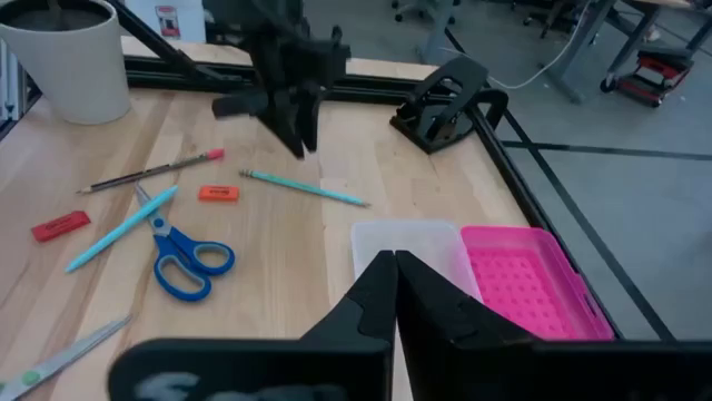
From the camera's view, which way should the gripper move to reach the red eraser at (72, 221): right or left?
left
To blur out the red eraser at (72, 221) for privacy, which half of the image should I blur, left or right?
left
